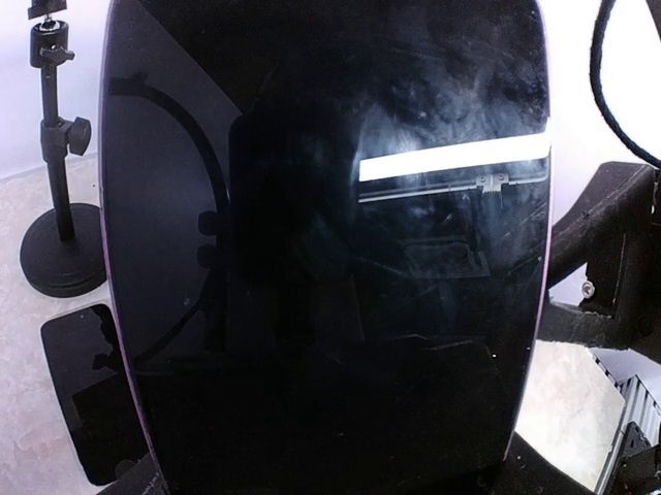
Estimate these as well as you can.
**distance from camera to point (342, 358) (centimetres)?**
The depth is 5.3 centimetres.

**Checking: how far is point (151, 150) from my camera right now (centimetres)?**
Around 4.5 centimetres.

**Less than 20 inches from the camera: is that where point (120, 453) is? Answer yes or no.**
Yes

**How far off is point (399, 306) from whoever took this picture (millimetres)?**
Depth: 52 millimetres.

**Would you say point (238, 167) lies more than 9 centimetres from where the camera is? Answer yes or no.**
No

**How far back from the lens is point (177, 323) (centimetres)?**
About 4.9 centimetres.

